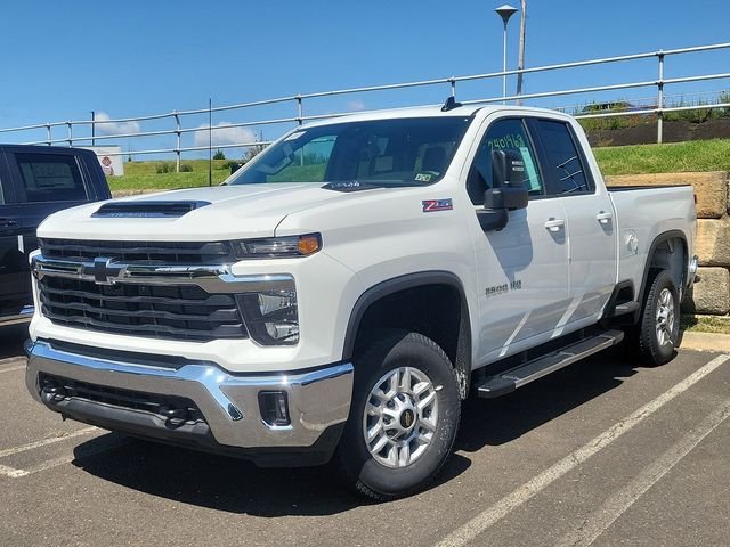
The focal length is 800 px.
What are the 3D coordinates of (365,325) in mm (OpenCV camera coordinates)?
(3, 266, 4086)

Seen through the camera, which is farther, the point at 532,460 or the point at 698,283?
the point at 698,283

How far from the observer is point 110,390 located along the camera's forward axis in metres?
3.83

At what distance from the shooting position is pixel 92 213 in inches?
163

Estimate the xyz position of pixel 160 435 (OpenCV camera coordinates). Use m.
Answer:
(-0.94, 0.75, 3.66)

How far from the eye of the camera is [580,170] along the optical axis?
5863mm

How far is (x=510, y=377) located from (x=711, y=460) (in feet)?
4.00

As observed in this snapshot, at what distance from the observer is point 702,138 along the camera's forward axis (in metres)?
14.8

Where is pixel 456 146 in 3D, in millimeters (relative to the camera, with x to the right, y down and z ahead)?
(542, -750, 4711)

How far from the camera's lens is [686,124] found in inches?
610

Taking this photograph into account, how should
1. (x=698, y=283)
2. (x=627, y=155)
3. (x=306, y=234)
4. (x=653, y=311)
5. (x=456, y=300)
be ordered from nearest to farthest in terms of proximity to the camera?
(x=306, y=234), (x=456, y=300), (x=653, y=311), (x=698, y=283), (x=627, y=155)

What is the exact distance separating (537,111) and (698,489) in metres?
2.75

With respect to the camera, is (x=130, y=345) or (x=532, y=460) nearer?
(x=130, y=345)

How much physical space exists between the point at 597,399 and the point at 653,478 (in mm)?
1654

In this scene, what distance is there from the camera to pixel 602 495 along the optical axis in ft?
13.4

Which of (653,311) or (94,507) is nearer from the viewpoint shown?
(94,507)

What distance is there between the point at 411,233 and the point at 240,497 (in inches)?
64.0

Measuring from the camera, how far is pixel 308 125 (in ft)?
19.0

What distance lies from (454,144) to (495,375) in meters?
1.44

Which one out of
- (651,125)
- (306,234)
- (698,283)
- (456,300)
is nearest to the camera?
(306,234)

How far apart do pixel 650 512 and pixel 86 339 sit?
2.90 metres

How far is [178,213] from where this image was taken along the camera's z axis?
3.76m

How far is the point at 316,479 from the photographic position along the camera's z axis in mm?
4363
